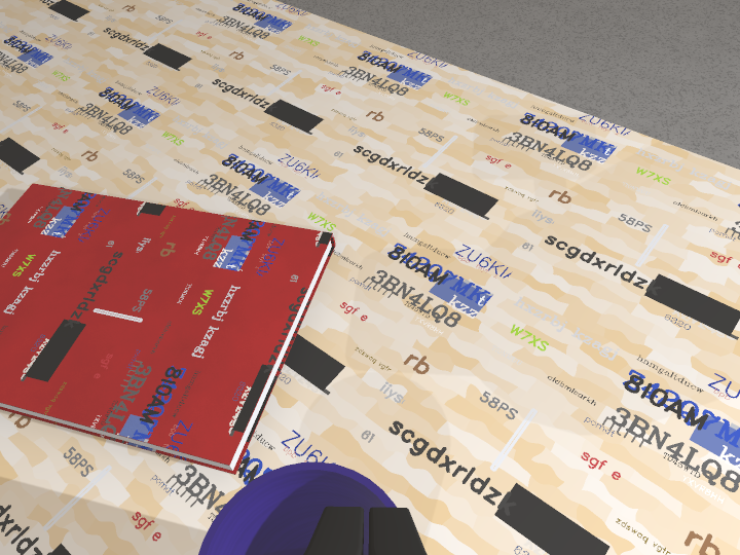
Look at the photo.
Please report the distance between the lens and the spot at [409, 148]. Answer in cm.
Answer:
Maybe 51 cm.
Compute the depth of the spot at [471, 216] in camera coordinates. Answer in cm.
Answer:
That's 46 cm.
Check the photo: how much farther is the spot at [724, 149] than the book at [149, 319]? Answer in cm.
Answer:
The gap is 128 cm.
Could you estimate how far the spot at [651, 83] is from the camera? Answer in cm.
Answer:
I'd say 188 cm.
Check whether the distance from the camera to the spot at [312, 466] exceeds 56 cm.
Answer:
no
